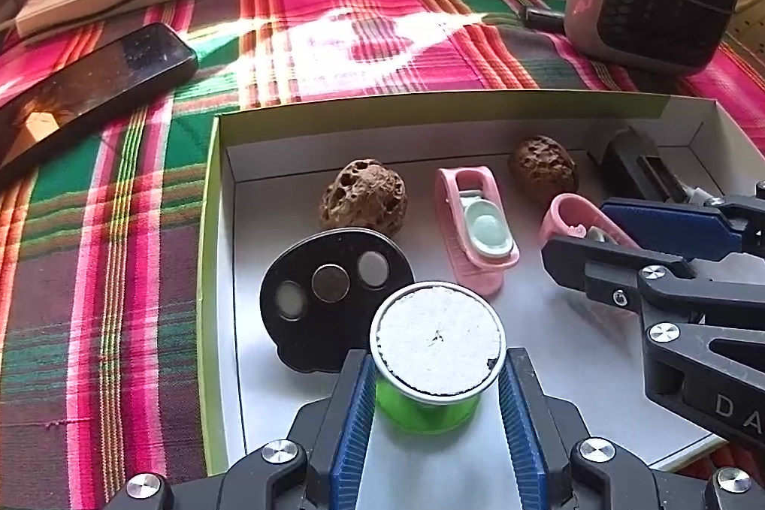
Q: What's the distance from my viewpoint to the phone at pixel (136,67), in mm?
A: 198 mm
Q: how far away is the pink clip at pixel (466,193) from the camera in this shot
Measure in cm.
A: 16.2 cm
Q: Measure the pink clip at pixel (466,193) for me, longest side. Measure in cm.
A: 4.6 cm
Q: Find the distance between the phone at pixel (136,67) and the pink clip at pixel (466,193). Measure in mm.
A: 192 mm
